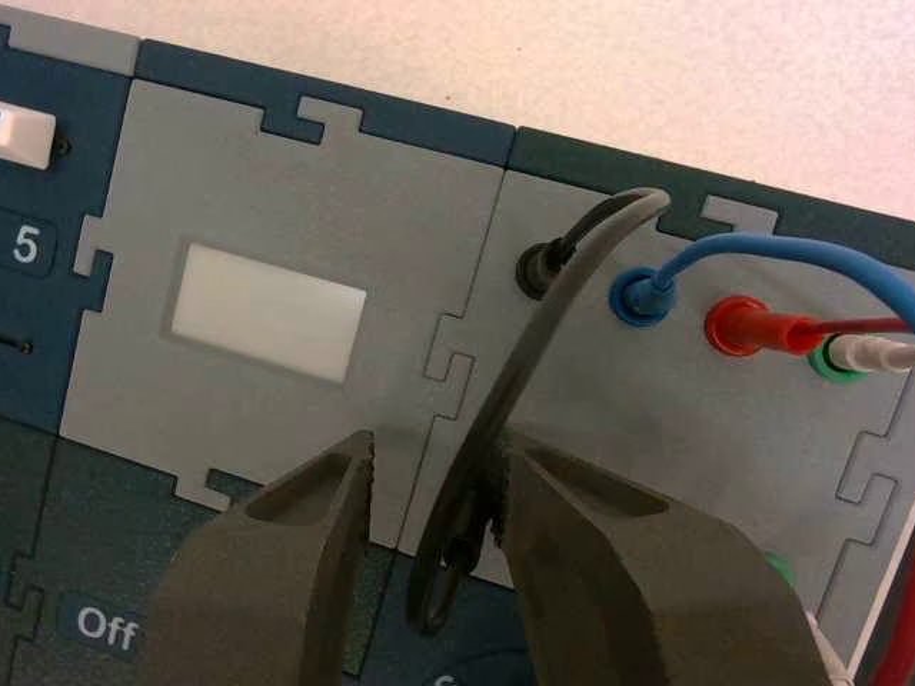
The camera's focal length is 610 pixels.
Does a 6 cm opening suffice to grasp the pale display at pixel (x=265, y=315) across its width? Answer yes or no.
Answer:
Yes.
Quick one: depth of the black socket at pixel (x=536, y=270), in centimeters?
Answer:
14.0 cm.
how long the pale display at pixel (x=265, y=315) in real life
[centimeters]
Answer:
4.8 cm.
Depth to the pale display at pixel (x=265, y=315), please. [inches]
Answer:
6.0 in.
